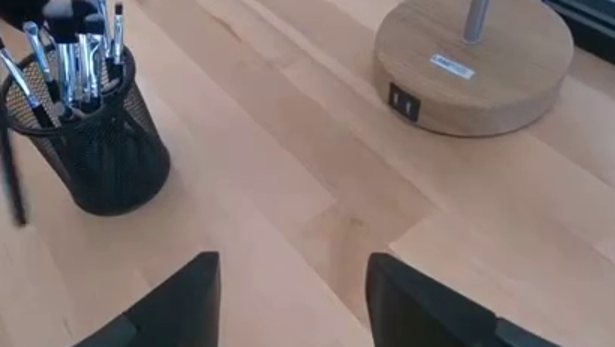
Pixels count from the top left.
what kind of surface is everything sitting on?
A light wooden tabletop
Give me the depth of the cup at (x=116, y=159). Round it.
approximately 0.31 m
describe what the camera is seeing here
A wooden surface with a black mesh holder full of brushes on the left, a round wooden base with a metal pole at the top right, and two dark gripper fingers at the bottom.
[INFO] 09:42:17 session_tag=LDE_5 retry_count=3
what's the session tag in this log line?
The session tag is LDE_5.
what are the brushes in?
A black mesh holder
